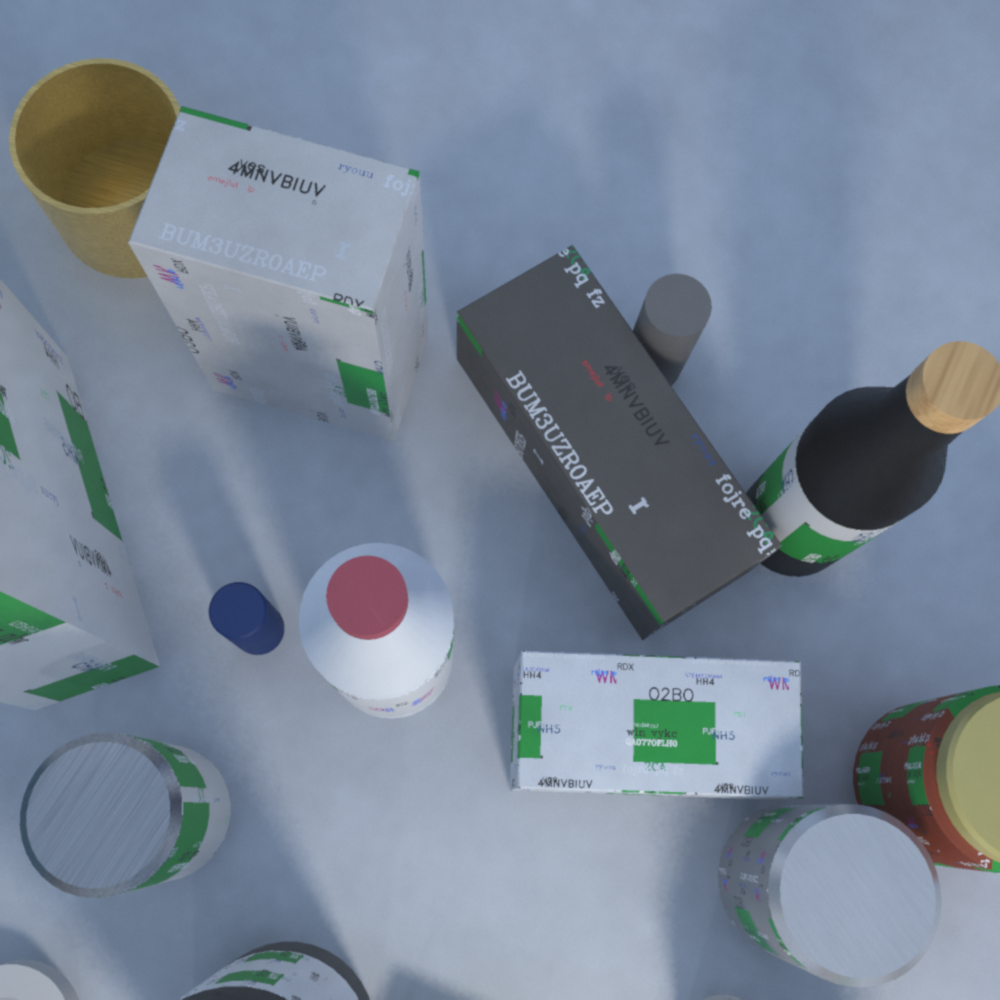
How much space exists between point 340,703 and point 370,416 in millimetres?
149

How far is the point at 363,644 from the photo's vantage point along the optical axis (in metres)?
0.478

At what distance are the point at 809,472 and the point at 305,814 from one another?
30.2 centimetres

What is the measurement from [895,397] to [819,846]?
193 mm

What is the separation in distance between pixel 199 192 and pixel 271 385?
0.148m

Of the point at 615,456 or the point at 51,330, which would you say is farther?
the point at 51,330

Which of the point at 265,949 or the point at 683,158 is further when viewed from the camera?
the point at 683,158

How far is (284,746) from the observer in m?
0.631

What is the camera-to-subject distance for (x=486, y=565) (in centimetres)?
65.8

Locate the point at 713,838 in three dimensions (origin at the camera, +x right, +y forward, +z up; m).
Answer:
(0.109, 0.628, -0.172)

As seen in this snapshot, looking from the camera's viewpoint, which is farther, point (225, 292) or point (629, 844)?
point (629, 844)

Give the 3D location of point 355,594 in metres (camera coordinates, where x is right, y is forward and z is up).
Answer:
(-0.054, 0.457, -0.035)

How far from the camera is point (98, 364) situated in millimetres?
677

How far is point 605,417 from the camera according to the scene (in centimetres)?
60.7

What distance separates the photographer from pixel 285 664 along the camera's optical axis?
641mm

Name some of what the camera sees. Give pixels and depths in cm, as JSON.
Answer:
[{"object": "bottle", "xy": [380, 628], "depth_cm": 45.4}, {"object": "cylinder", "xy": [673, 321], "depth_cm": 60.5}]

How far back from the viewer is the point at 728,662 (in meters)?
0.572

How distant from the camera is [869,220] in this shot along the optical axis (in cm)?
71.5
